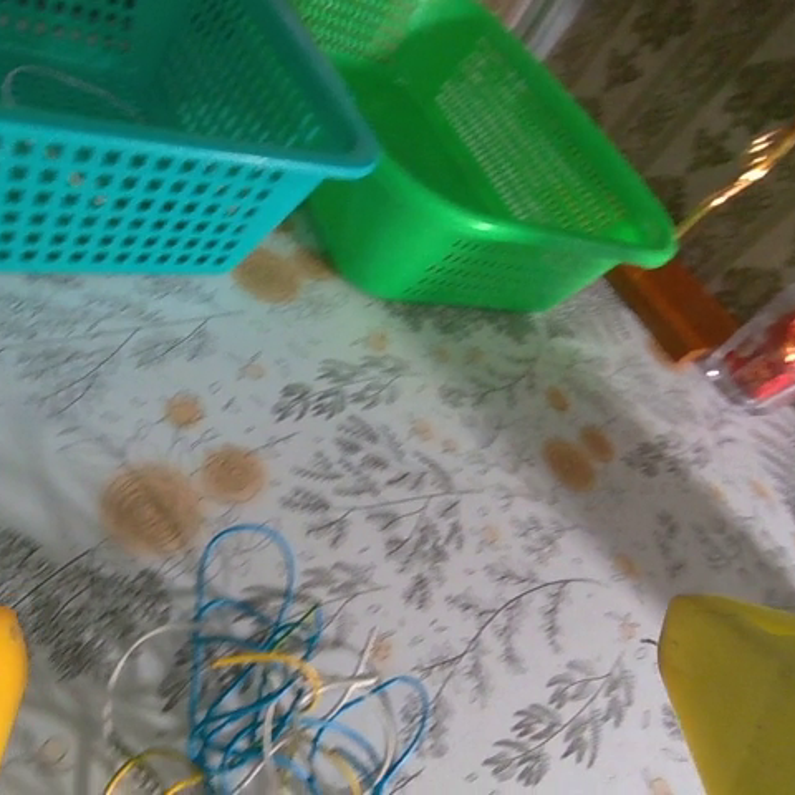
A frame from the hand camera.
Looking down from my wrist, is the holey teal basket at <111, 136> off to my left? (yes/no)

Yes

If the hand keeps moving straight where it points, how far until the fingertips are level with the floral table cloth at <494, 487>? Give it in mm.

Around 231 millimeters

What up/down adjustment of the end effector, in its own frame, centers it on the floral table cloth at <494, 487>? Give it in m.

Down 0.129 meters

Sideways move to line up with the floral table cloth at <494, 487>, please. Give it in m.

Right 0.089 meters

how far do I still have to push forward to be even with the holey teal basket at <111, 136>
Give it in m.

Around 0.171 meters

